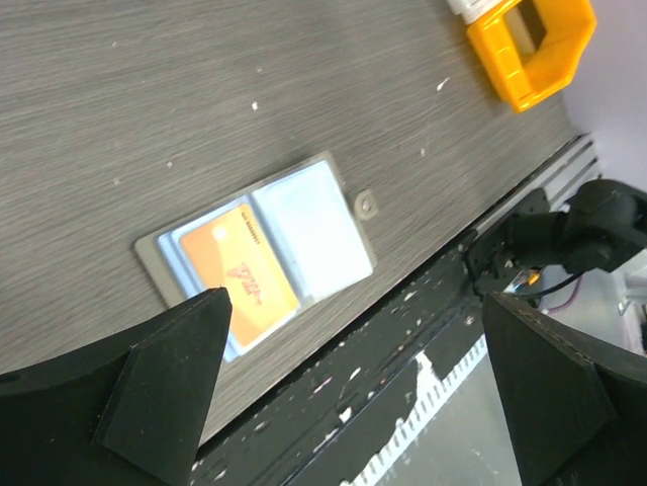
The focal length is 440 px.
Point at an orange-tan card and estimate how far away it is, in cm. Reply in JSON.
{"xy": [227, 248], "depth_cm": 29.4}
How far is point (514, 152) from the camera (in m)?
0.563
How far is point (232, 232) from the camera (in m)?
0.297
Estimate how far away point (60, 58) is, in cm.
24.8
